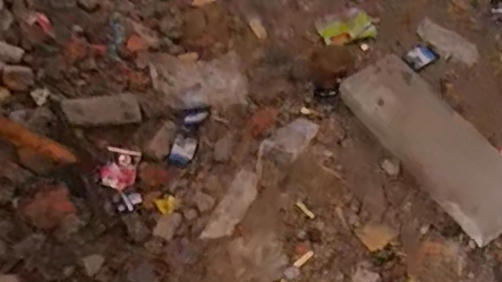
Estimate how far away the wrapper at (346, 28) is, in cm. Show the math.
Edges: (317, 32), (374, 20)
True span ≈ 18.5 cm
Span in the image = sqrt((374 - 317)^2 + (32 - 20)^2) = 58 px
Focal length ≈ 590 px
Distance from the camera = focal length * true span / span in the image = 590 * 18.5 / 58 = 188.2 cm
